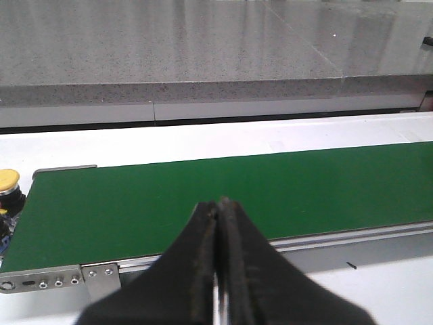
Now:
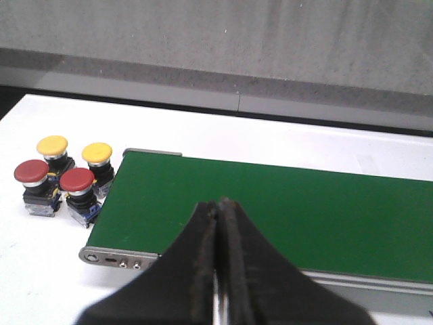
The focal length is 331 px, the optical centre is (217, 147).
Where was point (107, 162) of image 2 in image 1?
[16, 188]
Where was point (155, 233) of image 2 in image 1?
[75, 245]
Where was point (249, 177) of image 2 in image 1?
[169, 175]
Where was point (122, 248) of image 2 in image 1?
[41, 266]
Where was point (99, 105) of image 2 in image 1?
[4, 136]
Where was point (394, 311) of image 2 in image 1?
[319, 270]
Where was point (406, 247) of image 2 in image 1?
[315, 208]
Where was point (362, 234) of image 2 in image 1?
[277, 205]
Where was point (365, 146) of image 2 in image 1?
[276, 134]
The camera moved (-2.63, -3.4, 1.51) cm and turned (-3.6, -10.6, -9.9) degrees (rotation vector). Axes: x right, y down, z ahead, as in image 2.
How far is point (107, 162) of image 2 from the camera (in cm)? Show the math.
Same point in image 1: (16, 188)
Lens distortion: small
Corrected for the turn = (16, 188) rotated by (3.6, 10.6, 9.9) degrees = (90, 137)
Shift in y = 137 − 162 = -25 px
Pixels from centre = 137 − 147 = -10 px
Depth = (focal length × move down − pixels from centre × move ahead) ÷ shift = (331 × (-3.4) − (-10) × 1.51) ÷ (-25) = (-1125.4 − (-15.1)) ÷ (-25) = -1110.3 ÷ (-25) = 44.4 cm
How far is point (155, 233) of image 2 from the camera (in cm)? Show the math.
Same point in image 1: (75, 245)
Lens distortion: small
Corrected for the turn = (75, 245) rotated by (3.6, 10.6, 9.9) degrees = (132, 199)
Shift in y = 199 − 233 = -34 px
Pixels from centre = 199 − 147 = 52 px
Depth = (focal length × move down − pixels from centre × move ahead) ÷ shift = (331 × (-3.4) − 52 × 1.51) ÷ (-34) = (-1125.4 − 78.52) ÷ (-34) = -1203.92 ÷ (-34) = 35.4 cm
